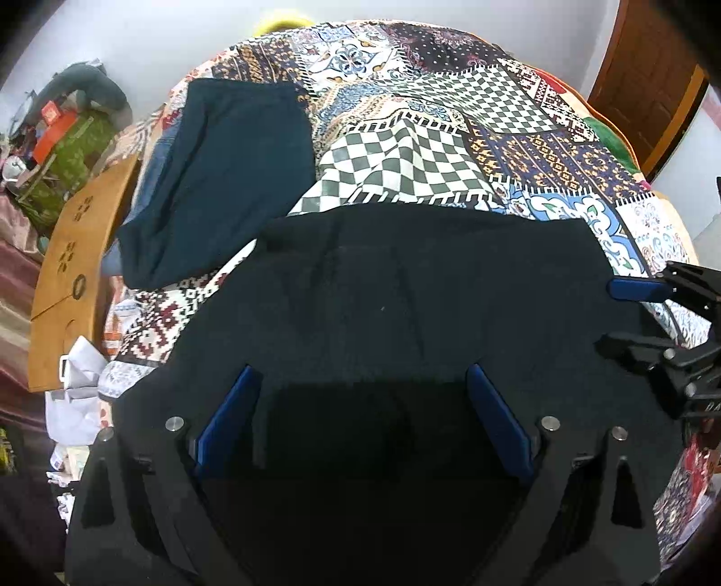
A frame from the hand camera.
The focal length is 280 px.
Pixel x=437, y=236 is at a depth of 14 centimeters.
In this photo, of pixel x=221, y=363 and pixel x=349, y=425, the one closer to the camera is pixel x=349, y=425.
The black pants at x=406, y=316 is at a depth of 13 centimeters.
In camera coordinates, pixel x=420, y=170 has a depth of 22 centimeters.
